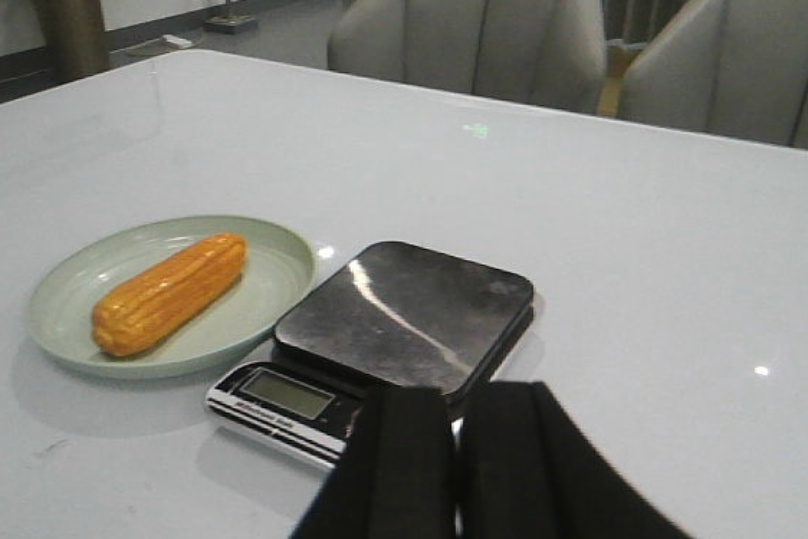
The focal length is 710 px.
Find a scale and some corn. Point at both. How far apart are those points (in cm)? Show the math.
Scale: at (407, 316), depth: about 45.7 cm
Corn: at (154, 302), depth: about 47.0 cm
Offset across the image: about 16.8 cm
Depth offset = 47.0 - 45.7 = 1.3 cm
Distance = sqrt(offset across the image^2 + depth offset^2) = sqrt(16.8^2 + 1.3^2) = 16.9 cm
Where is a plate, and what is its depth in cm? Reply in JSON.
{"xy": [279, 273], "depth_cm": 55.5}
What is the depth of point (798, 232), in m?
0.638
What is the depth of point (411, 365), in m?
0.418
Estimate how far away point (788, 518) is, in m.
0.371
